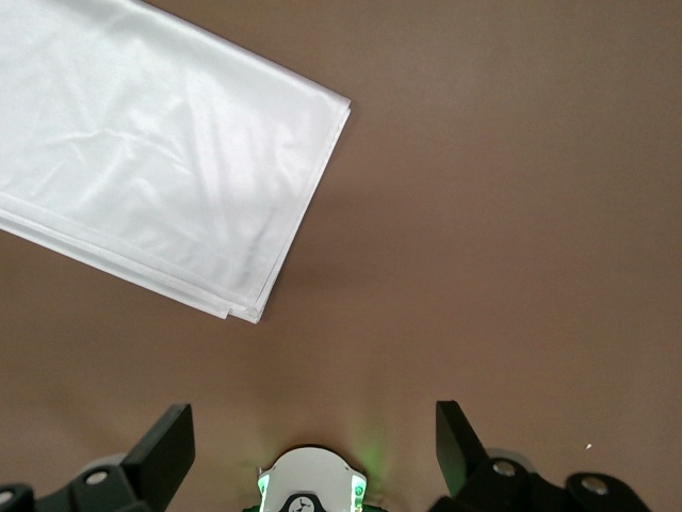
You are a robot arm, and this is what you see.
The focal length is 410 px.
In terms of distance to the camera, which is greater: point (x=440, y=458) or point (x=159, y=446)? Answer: point (x=440, y=458)
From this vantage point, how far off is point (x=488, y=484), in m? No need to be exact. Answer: 0.10 m
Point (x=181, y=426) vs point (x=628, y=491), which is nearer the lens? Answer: point (x=628, y=491)
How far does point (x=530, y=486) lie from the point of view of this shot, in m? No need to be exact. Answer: 0.10 m
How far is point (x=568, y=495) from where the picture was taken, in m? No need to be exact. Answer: 0.10 m
